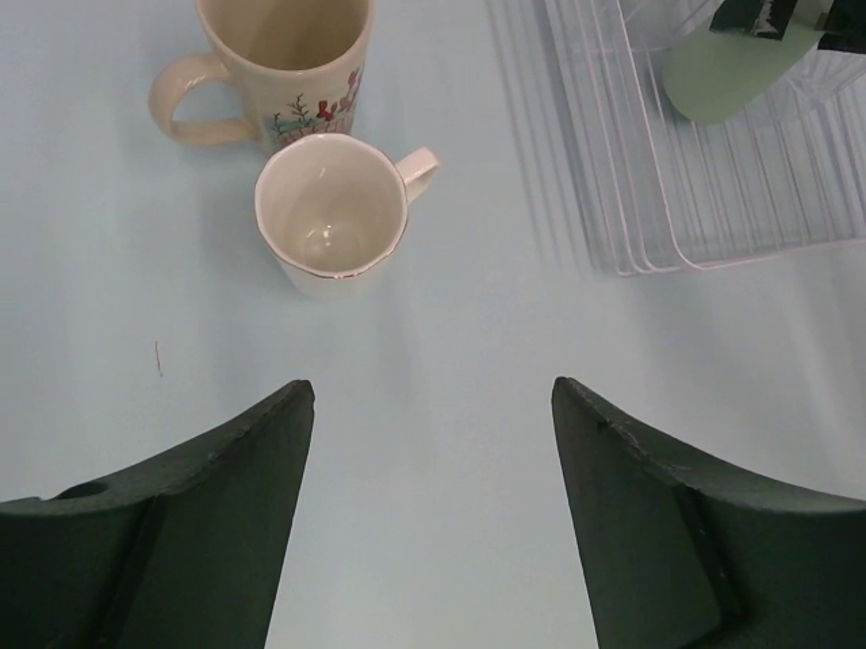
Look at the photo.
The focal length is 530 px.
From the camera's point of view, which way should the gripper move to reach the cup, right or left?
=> Left.
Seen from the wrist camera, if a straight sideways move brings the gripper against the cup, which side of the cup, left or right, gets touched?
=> Right.
